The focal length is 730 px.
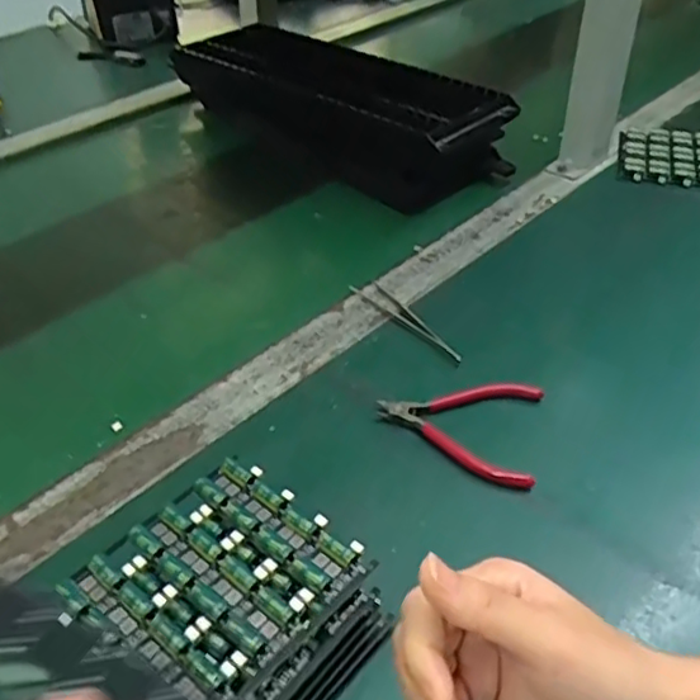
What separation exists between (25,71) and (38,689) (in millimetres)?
1147

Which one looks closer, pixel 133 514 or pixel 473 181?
pixel 133 514

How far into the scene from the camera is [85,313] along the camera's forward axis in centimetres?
65.3

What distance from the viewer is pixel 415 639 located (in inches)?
10.56

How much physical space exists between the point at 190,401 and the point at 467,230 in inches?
13.02

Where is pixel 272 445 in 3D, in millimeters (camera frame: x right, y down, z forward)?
(-54, 66, 507)

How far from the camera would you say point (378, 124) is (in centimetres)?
73.5

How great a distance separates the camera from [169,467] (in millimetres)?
499

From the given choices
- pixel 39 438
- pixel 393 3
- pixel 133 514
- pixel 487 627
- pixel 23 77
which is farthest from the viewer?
pixel 393 3

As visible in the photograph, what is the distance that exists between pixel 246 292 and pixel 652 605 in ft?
1.372

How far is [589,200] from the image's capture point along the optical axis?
0.764 metres

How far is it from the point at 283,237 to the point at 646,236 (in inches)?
14.32

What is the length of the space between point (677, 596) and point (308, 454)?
0.239 metres

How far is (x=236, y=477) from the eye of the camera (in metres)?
0.403

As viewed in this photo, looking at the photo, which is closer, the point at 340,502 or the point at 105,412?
the point at 340,502

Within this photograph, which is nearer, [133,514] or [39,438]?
[133,514]

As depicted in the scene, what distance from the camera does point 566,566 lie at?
1.406 ft

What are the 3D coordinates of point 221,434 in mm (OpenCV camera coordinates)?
(-91, 60, 520)

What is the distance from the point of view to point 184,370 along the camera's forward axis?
59.7 cm

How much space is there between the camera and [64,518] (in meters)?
0.465

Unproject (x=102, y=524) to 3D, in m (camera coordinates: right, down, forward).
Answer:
(-0.156, 0.110, 0.462)

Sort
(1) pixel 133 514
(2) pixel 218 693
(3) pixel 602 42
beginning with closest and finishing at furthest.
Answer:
(2) pixel 218 693 → (1) pixel 133 514 → (3) pixel 602 42

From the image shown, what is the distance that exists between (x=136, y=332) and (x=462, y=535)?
338 mm
